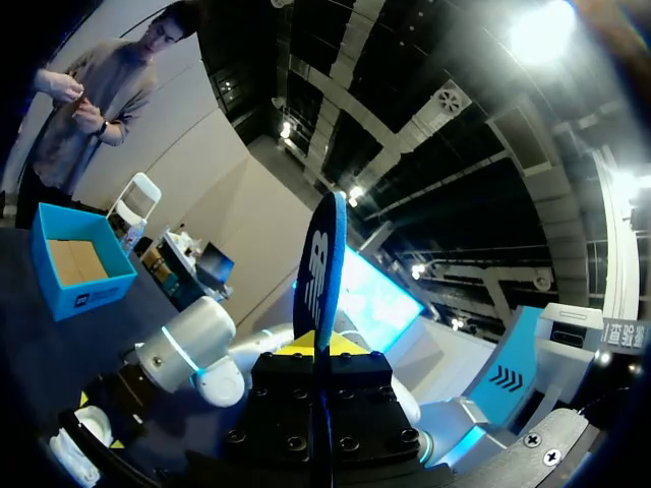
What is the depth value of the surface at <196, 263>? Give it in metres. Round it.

About 1.6 metres from the camera.

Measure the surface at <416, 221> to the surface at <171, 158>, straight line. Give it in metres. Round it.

I get 5.4 metres.

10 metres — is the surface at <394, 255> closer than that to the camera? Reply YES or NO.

YES

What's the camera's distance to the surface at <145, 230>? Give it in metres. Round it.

It's 1.9 metres away.

